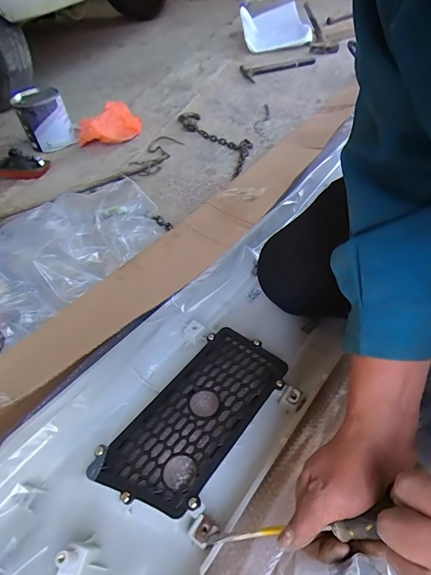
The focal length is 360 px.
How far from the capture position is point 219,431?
455 mm

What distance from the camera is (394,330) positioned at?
32.5 centimetres

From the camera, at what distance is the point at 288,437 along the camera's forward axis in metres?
0.45

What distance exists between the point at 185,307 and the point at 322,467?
302 mm

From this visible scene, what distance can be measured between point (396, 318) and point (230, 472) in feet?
0.90

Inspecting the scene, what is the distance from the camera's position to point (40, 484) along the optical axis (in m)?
0.43

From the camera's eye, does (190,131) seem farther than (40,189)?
Yes

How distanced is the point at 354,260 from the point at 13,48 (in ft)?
4.87

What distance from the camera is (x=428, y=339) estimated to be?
1.069ft

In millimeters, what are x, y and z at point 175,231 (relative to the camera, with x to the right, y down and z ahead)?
(-73, -102, 652)

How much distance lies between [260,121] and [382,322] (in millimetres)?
1046

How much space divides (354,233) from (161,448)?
0.33m

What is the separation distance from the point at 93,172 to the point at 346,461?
1.01 meters

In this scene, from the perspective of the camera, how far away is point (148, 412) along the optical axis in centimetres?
47.4

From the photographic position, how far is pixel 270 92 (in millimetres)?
1326

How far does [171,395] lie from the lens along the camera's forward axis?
48.9 cm

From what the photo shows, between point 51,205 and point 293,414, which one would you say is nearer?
point 293,414

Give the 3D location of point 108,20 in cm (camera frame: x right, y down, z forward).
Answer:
(-60.9, -151.8, 204.1)

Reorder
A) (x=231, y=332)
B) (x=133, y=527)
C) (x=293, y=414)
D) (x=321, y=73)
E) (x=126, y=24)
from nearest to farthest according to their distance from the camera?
(x=133, y=527), (x=293, y=414), (x=231, y=332), (x=321, y=73), (x=126, y=24)

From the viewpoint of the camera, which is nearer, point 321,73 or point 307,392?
point 307,392

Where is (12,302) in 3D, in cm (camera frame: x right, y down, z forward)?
(-37.8, 2.8, 66.7)

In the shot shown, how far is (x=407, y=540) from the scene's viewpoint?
23.4 cm

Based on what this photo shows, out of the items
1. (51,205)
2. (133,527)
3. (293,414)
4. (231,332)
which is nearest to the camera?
(133,527)
